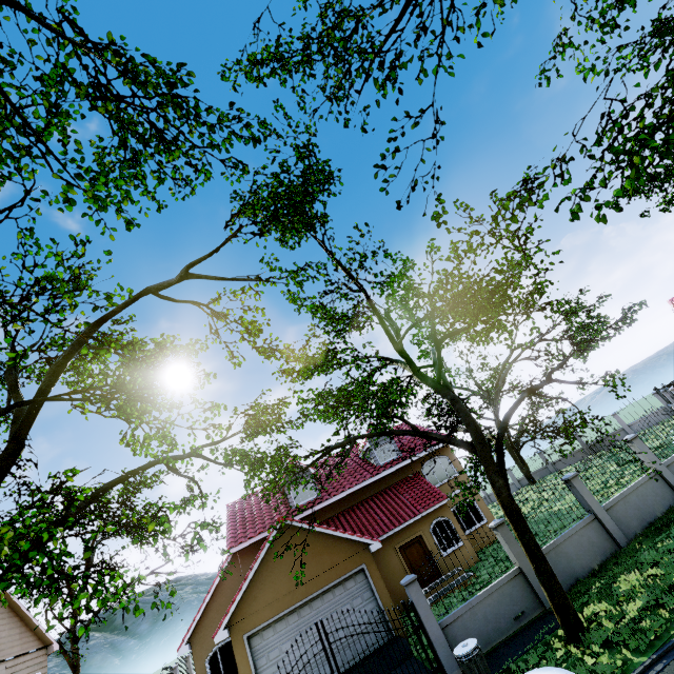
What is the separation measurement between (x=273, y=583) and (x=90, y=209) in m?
14.4

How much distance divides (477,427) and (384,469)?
1295 cm

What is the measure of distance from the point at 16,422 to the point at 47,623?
555 cm

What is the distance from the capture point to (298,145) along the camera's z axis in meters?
9.97

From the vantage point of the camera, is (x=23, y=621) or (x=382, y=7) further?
(x=23, y=621)

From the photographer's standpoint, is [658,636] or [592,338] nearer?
[658,636]

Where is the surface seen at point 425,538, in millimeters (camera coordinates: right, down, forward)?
(4832, 10950, 18297)

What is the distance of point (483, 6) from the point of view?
4465mm

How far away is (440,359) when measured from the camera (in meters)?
11.7

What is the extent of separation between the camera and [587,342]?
13.8 meters

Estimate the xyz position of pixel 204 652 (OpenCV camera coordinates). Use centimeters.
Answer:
(-647, 1544, 1650)

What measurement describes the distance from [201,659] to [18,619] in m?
9.19

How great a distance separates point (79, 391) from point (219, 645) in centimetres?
1574

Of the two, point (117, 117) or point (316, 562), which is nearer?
point (117, 117)

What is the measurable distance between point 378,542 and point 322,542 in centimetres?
238

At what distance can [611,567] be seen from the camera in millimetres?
10523

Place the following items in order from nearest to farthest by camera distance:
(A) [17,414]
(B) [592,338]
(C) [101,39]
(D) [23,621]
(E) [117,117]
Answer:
(C) [101,39] → (E) [117,117] → (A) [17,414] → (B) [592,338] → (D) [23,621]

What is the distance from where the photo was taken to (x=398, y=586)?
1703 centimetres

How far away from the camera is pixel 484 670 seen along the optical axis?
7.82m

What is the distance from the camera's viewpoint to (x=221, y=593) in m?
17.8

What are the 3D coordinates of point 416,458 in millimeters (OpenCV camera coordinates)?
(5227, 7997, 22156)

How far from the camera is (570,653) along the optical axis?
25.7 feet

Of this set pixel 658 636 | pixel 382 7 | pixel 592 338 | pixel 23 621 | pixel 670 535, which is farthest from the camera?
pixel 23 621
